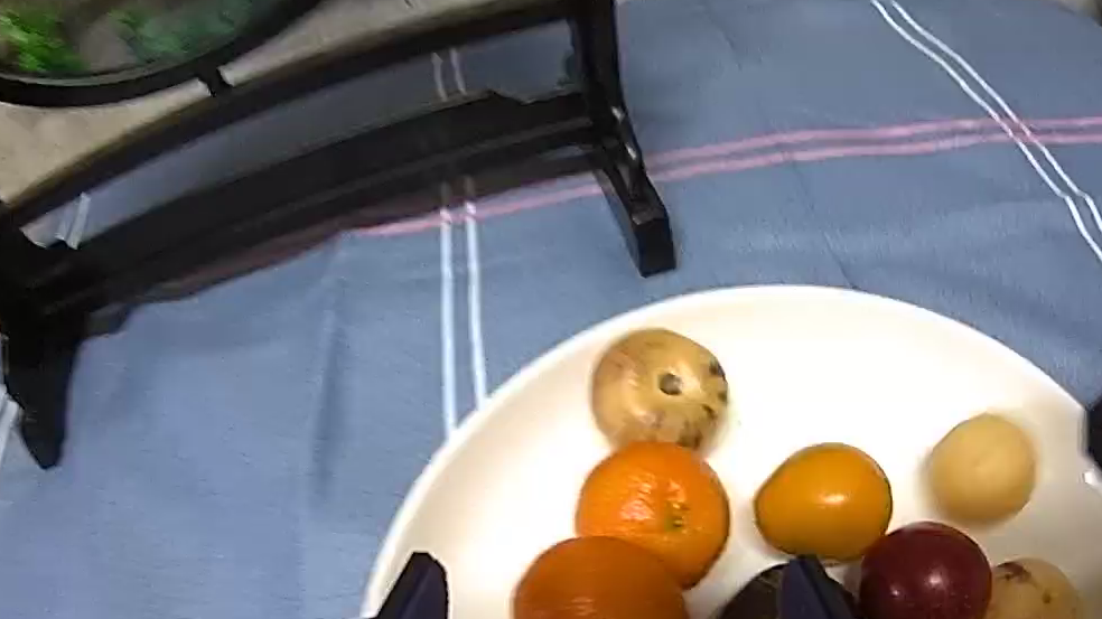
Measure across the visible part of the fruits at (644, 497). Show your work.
True size ≈ 4.3 cm
Edges: (590, 471), (727, 538)
Apparent size = sqrt((727 - 590)^2 + (538 - 471)^2) = 153 px
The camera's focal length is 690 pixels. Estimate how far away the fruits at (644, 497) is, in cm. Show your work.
Depth = focal length * true size / apparent size = 690 * 4.3 / 153 = 19.4 cm
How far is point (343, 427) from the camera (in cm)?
26.2
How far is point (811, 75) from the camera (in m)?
0.36
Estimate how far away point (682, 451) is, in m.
0.20
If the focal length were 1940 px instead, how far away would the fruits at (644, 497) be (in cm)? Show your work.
Depth = focal length * true size / apparent size = 1940 * 4.3 / 153 = 54.5 cm
